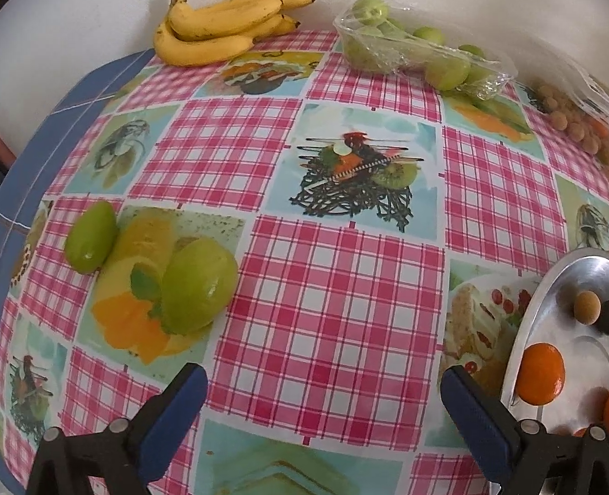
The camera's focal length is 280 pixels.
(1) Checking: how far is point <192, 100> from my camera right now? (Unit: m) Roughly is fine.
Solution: 0.25 m
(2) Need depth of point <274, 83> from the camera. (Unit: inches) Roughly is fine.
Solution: 10 in
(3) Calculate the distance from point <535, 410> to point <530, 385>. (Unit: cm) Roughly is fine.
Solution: 4 cm
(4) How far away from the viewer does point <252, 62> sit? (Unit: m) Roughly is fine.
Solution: 0.28 m
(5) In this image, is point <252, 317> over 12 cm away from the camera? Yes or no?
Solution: yes
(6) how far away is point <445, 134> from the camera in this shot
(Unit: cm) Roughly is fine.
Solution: 21 cm
